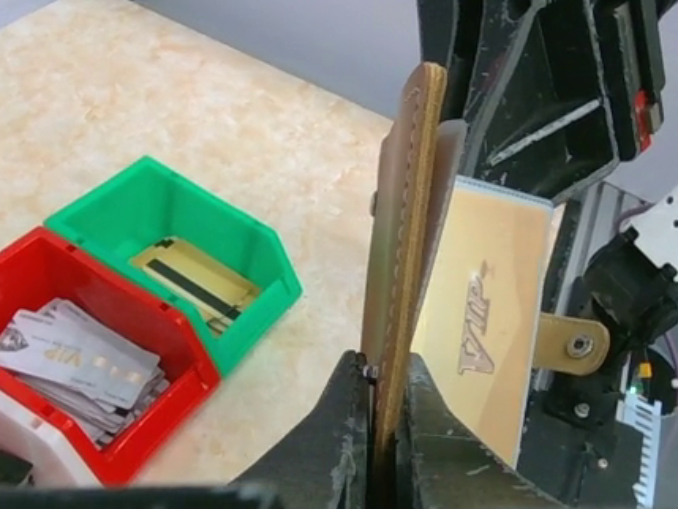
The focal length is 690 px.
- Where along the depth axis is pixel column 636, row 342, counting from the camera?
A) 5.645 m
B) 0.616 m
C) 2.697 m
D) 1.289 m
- B
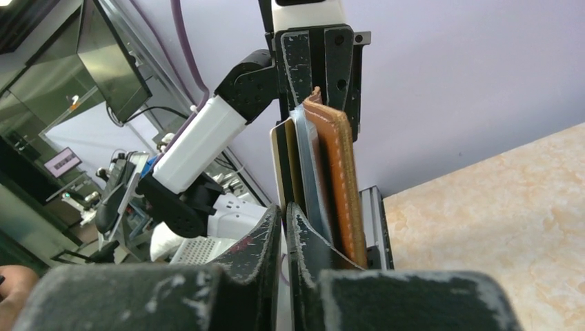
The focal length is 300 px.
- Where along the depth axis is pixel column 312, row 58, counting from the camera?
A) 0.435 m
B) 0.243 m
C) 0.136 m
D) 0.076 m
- B
